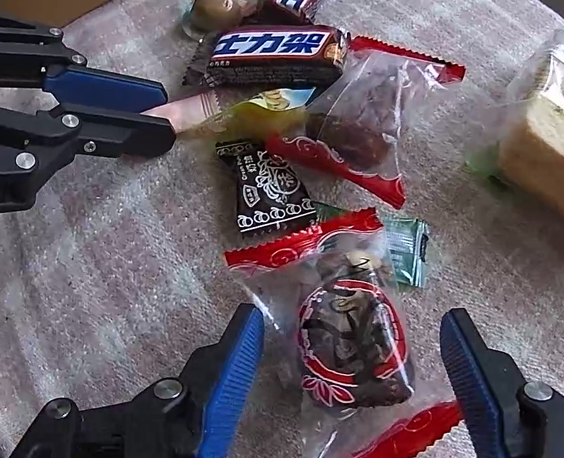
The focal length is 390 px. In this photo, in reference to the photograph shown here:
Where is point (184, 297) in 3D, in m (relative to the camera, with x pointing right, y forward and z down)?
(-0.037, 0.141, 0.025)

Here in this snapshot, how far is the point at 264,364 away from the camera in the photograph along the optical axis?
129 millimetres

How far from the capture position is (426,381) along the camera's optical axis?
12.2 centimetres

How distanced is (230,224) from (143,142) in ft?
0.167

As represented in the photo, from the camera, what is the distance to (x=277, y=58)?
0.160 meters

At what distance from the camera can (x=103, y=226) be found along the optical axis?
157mm

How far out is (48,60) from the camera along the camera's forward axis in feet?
0.462

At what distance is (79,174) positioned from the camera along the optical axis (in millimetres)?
169

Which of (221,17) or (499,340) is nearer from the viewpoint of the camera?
(499,340)

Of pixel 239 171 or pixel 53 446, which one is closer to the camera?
pixel 53 446

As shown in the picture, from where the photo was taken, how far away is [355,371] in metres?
0.099

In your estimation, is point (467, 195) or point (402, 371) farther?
point (467, 195)

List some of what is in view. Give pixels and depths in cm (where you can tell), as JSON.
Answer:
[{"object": "black sachet", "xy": [270, 195], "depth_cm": 14.3}, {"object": "clear red-ended packet", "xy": [352, 354]}, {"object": "small green sachet", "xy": [405, 252], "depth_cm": 13.6}]

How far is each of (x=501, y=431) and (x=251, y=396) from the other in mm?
87

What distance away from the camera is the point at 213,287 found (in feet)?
0.465

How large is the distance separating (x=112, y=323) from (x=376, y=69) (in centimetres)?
14.1

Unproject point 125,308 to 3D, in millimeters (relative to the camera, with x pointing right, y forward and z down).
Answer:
(-62, 142, 31)

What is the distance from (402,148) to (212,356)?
114mm
